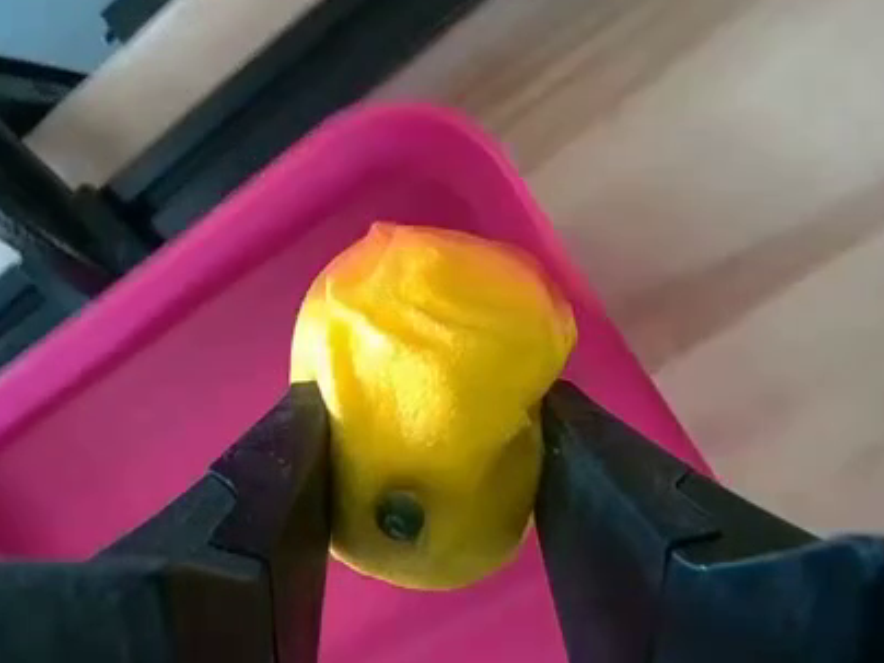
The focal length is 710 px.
How broad is the yellow lemon at (x=432, y=401)? ~1.4 inches
For the pink basket at (x=101, y=447) and the yellow lemon at (x=432, y=401), whose distance to the camera is larger? the pink basket
